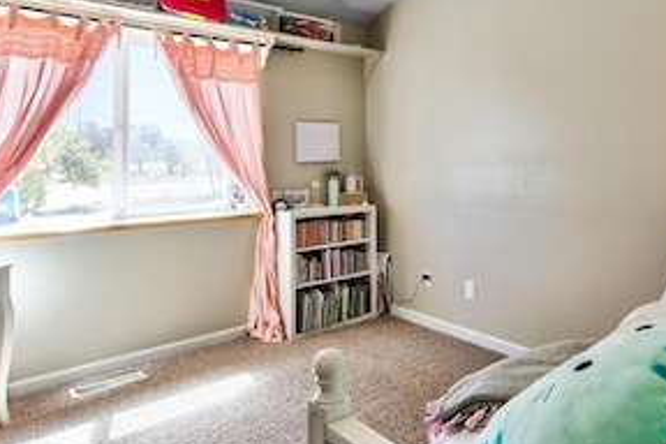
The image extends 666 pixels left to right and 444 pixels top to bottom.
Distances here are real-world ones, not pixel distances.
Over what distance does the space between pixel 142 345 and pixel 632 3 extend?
3297 mm

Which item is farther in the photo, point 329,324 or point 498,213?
point 329,324

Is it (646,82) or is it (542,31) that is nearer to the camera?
(646,82)

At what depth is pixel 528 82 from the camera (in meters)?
2.85

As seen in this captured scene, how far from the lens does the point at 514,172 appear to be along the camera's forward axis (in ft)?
9.92

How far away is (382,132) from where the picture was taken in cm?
400

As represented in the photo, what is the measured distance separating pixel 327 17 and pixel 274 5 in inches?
17.3

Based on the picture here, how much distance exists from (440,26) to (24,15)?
2319 millimetres

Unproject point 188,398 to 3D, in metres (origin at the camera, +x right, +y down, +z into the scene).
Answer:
(-0.64, 0.82, 2.96)

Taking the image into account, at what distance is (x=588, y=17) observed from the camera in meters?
2.49

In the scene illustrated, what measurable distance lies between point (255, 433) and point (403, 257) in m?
1.76

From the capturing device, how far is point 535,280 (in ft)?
9.83

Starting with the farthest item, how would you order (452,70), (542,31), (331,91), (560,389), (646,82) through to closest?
(331,91) → (452,70) → (542,31) → (646,82) → (560,389)

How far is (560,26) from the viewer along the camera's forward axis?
262 cm

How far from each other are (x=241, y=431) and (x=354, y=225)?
1722 millimetres

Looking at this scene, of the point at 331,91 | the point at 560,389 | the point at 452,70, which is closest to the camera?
the point at 560,389

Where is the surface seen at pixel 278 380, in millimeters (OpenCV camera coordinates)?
(-227, 796, 3072)

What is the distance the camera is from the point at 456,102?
10.9ft

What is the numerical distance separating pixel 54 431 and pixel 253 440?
881mm

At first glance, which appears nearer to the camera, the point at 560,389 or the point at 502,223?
the point at 560,389

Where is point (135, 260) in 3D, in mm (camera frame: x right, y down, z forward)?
(-1059, 166, 3364)

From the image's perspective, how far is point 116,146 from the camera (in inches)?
130

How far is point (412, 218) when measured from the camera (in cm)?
384
